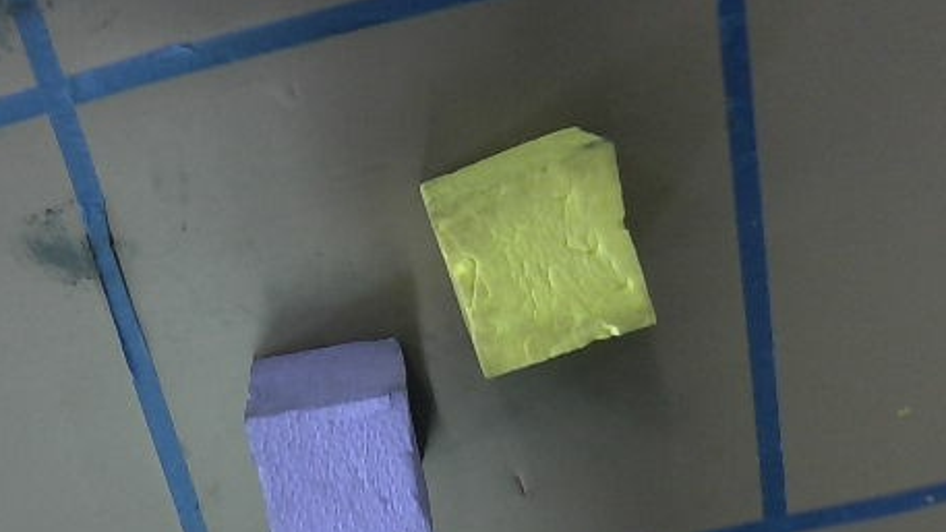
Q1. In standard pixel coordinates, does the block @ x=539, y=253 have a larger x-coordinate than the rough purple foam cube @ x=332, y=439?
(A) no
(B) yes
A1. B

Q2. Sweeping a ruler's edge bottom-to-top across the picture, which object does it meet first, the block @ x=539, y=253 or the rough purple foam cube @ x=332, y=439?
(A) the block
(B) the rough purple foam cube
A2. B

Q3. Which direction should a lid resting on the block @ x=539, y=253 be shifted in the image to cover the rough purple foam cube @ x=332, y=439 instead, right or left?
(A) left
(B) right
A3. A

